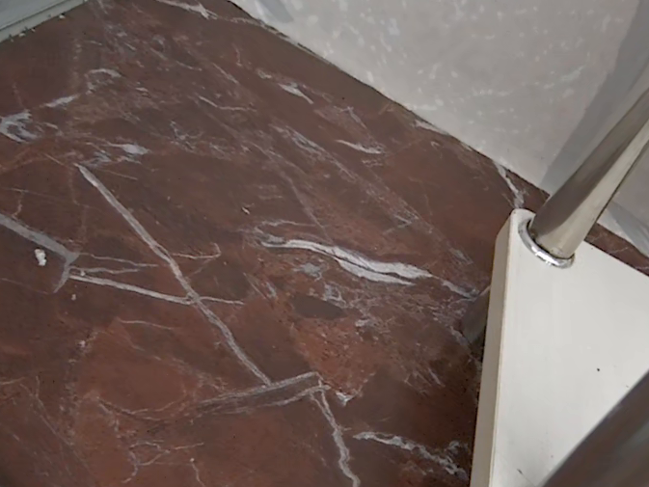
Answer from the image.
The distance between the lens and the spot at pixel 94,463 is 0.230 meters.
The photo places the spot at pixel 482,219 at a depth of 0.445 meters.
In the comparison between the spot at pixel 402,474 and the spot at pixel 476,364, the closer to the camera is the spot at pixel 402,474.
